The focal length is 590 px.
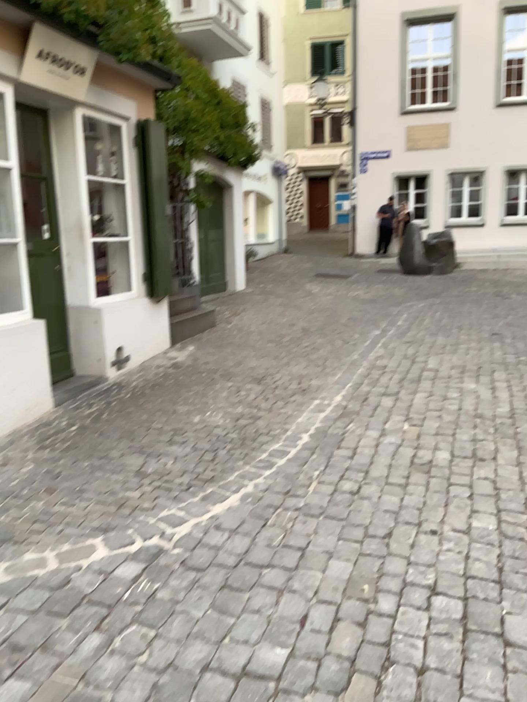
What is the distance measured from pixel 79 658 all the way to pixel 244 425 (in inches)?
91.2

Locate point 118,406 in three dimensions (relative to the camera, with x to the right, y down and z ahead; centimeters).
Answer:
(-114, 44, 459)

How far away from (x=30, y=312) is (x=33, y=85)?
167 centimetres

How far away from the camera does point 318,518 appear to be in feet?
9.45

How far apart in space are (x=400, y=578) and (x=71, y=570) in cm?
136

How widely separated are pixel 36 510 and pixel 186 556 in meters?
0.93

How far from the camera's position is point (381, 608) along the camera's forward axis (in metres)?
2.20

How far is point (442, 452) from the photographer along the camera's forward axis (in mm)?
3664

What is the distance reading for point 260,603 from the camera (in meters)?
2.26

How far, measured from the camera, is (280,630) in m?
2.11

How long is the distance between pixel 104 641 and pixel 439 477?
6.57 ft

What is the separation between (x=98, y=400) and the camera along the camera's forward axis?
4.70m

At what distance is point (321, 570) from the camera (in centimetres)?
246

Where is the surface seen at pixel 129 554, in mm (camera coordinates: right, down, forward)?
(-596, 902, 2594)

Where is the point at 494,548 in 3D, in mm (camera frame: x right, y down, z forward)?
(1002, 872, 2578)

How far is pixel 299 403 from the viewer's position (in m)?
4.71

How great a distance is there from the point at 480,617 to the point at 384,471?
1.29 meters

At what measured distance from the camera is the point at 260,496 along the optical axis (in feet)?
10.2
